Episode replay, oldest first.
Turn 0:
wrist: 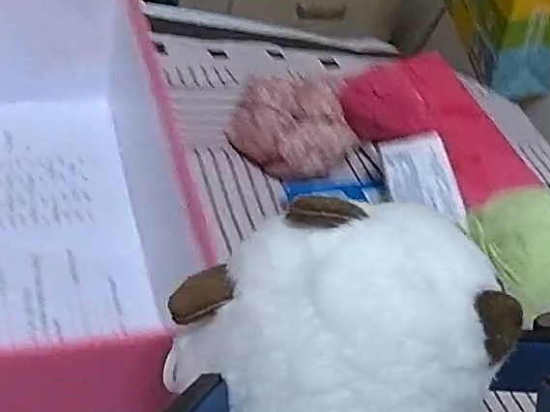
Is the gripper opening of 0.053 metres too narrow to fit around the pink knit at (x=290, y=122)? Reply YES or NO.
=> YES
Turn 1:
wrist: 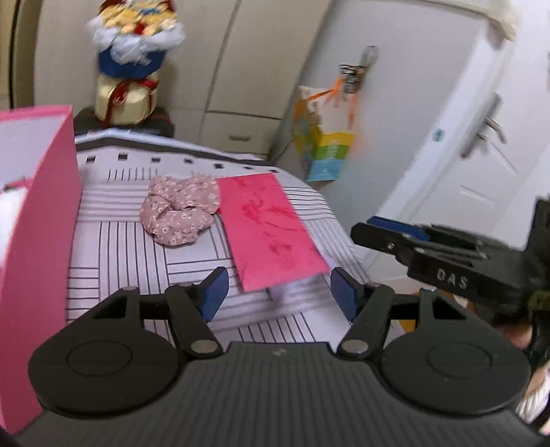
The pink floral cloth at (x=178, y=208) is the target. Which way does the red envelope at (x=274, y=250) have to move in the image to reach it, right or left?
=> left
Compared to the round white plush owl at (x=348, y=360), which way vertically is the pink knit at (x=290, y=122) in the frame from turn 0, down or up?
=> up
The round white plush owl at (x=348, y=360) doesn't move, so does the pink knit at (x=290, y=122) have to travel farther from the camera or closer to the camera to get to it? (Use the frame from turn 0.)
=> closer
